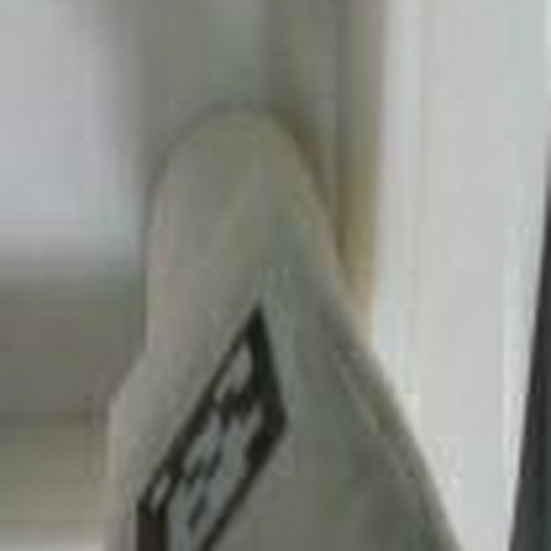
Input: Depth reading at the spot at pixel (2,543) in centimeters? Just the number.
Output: 13.3
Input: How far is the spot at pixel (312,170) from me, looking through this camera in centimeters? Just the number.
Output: 14.8
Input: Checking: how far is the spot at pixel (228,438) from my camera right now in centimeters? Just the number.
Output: 8.6
